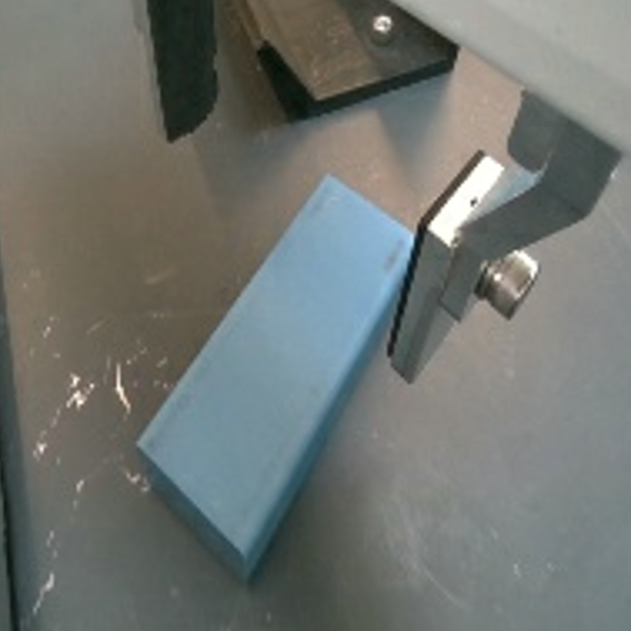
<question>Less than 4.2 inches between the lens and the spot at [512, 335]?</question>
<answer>no</answer>
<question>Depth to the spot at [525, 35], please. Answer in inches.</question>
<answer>2.6 inches</answer>
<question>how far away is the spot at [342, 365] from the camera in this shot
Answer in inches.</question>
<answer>6.3 inches</answer>
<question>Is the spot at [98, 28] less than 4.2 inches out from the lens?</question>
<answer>no</answer>
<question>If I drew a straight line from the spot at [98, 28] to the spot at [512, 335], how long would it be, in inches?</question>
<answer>8.9 inches</answer>
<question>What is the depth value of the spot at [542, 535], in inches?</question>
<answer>6.8 inches</answer>
